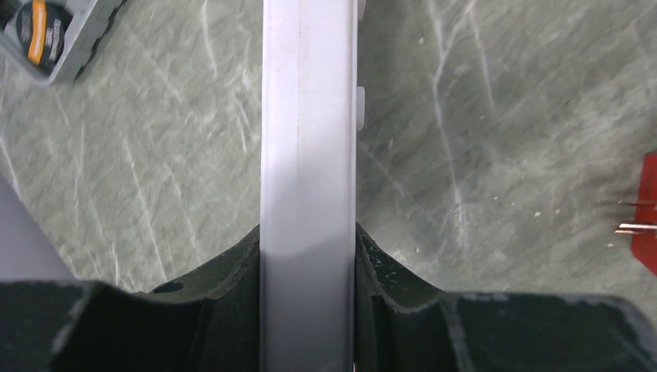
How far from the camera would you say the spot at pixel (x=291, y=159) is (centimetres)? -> 9.9cm
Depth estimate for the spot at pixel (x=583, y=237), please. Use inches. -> 7.9in
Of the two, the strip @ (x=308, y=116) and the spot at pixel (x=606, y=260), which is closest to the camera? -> The strip @ (x=308, y=116)
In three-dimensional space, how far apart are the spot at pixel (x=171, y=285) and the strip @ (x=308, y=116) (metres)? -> 0.058m
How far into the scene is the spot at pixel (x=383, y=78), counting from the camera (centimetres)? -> 20.6cm
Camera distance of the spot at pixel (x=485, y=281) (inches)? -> 8.6in
